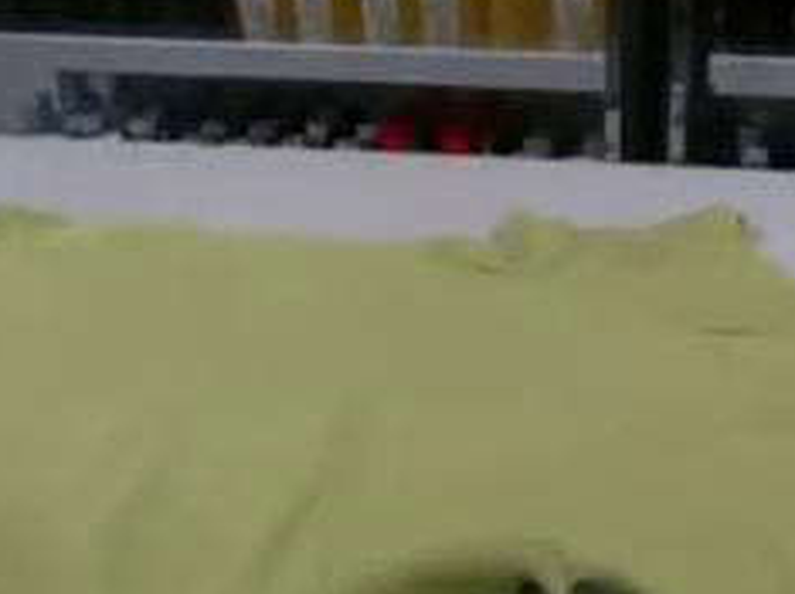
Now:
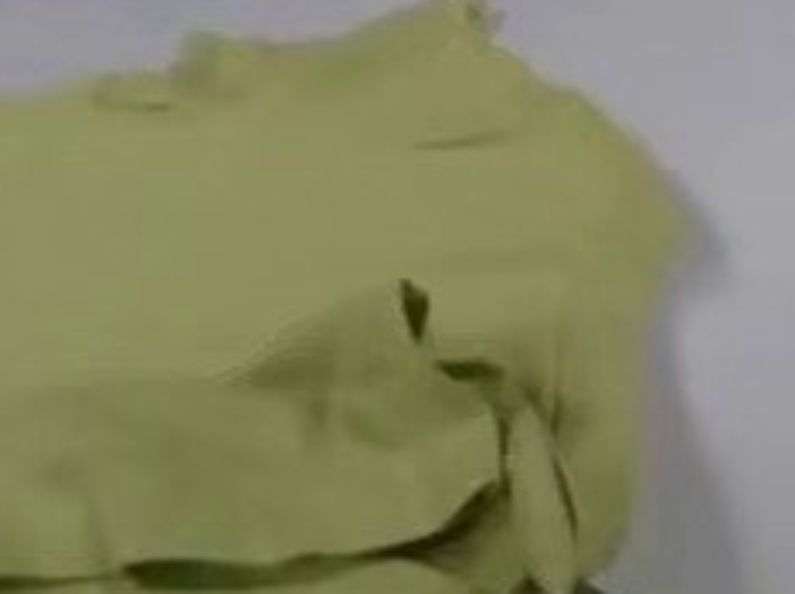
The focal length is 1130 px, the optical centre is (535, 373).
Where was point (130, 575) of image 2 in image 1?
out of view
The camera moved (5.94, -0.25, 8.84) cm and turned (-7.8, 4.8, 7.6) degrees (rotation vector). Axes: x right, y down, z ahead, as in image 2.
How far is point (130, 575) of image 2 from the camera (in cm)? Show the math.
Same point in image 1: out of view, so can't triangulate
Estimated depth ≈ 26.6 cm
